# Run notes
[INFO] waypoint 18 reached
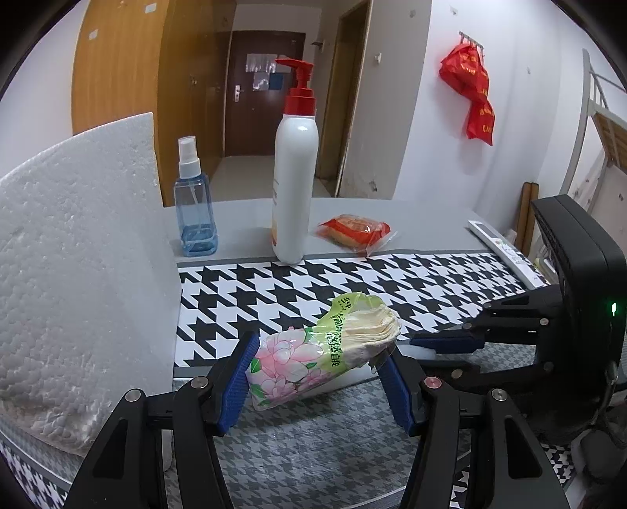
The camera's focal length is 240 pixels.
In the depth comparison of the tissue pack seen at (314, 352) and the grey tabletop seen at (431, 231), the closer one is the tissue pack.
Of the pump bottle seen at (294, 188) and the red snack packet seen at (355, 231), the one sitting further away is the red snack packet.
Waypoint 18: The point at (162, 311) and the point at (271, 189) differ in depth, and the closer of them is the point at (162, 311).
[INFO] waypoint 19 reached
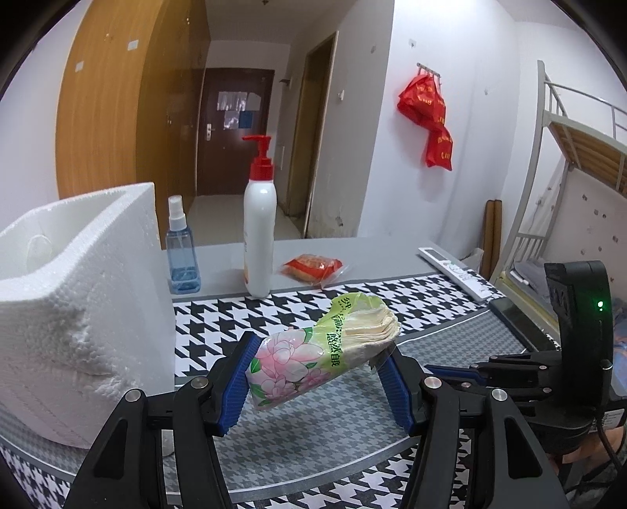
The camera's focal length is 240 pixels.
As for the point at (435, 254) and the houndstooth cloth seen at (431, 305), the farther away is the point at (435, 254).
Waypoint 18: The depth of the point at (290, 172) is 19 centimetres.
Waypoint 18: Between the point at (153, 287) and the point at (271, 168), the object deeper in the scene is the point at (271, 168).
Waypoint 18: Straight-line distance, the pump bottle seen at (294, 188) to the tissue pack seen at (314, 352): 15 centimetres.
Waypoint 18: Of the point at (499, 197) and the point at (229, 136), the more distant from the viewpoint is the point at (229, 136).
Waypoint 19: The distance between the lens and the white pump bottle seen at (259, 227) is 26 centimetres.
